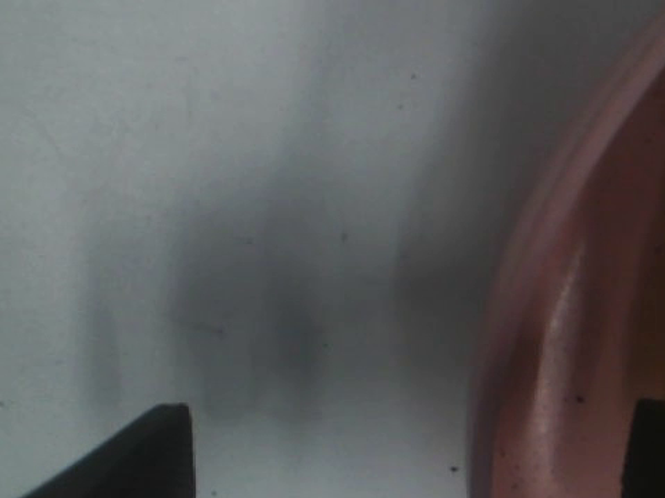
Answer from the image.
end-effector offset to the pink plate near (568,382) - 3.1 cm to the right, 0.5 cm up and 1.5 cm forward
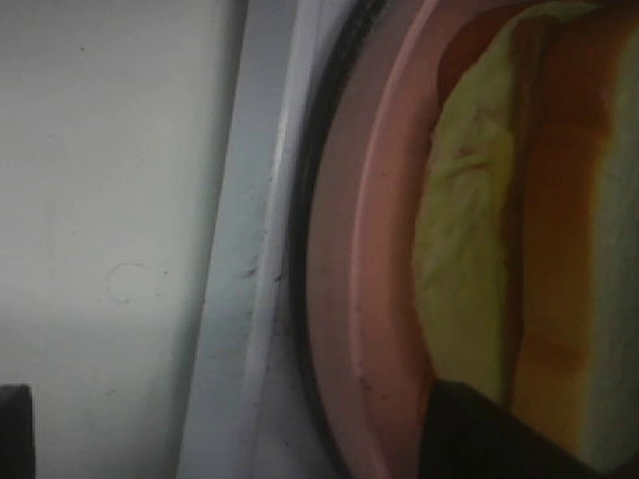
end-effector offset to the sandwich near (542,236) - 9.0 cm to the right, 1.3 cm up and 7.2 cm forward
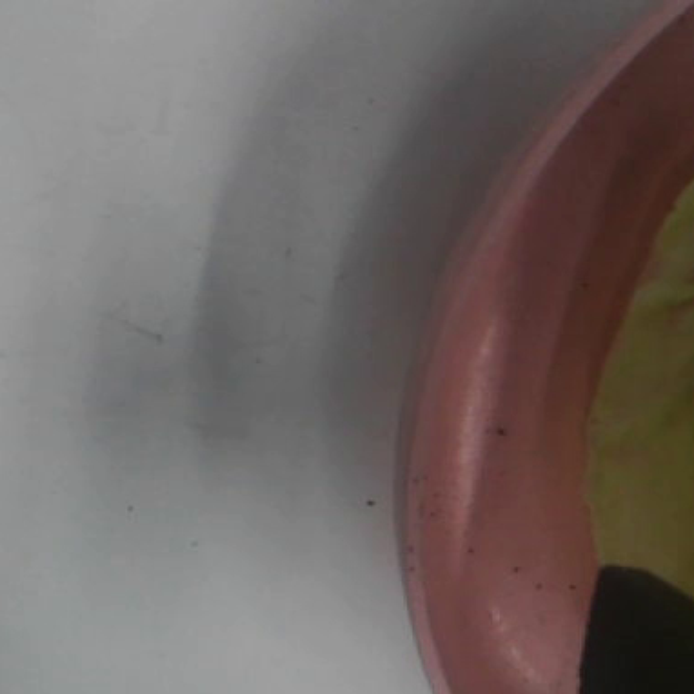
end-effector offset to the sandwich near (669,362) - 7.3 cm to the right, 1.8 cm up and 6.0 cm forward
